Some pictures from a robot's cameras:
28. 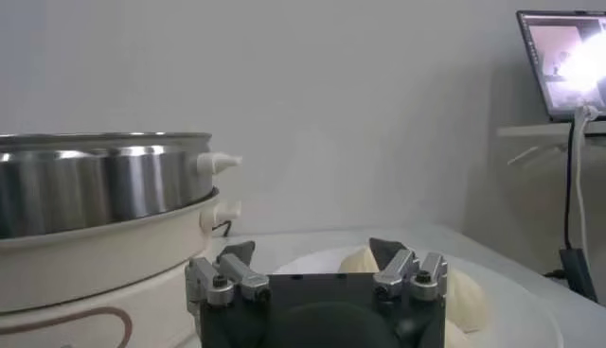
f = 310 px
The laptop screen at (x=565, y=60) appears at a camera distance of 0.64 m.
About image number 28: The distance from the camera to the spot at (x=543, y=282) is 0.43 m.
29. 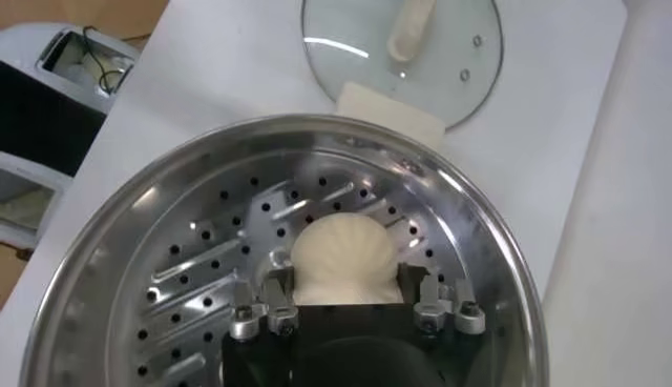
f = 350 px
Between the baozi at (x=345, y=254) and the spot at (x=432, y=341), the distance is 0.10 m.
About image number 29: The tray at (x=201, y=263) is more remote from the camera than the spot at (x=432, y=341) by 0.12 m.
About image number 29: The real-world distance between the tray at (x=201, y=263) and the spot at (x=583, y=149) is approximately 0.51 m.
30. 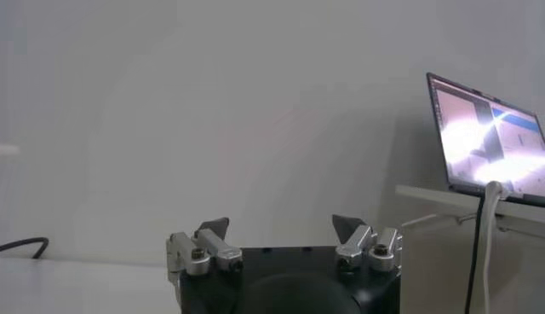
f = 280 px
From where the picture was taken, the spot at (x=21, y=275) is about 0.38 m away.
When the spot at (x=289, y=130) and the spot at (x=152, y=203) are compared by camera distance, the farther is the spot at (x=289, y=130).
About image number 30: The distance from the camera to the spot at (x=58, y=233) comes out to 0.45 m.
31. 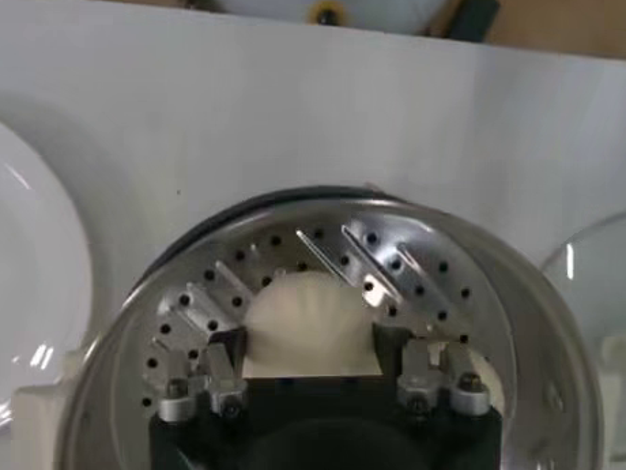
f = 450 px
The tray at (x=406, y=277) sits 0.30 m from the camera.
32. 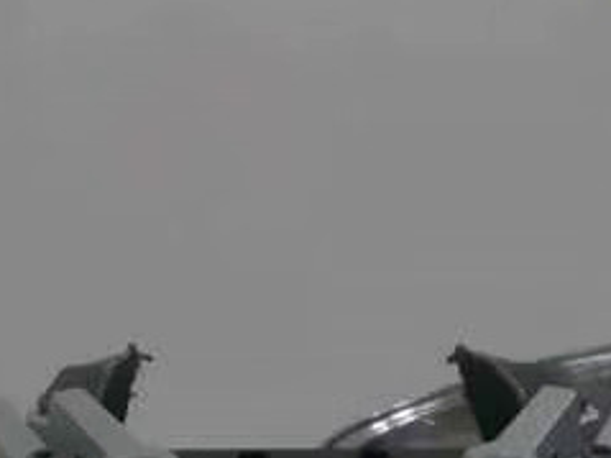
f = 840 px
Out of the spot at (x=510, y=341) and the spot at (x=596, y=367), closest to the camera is the spot at (x=596, y=367).
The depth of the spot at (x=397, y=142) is 0.74 m.
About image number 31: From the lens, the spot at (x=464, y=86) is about 0.44 m away.
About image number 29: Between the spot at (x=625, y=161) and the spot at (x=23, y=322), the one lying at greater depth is the spot at (x=625, y=161).
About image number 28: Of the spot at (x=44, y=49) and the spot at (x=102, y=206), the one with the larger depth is the spot at (x=44, y=49).
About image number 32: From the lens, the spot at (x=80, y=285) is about 0.66 m away.
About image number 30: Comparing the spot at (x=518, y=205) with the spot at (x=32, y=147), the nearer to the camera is the spot at (x=518, y=205).
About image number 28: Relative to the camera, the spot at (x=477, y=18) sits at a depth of 0.73 m.
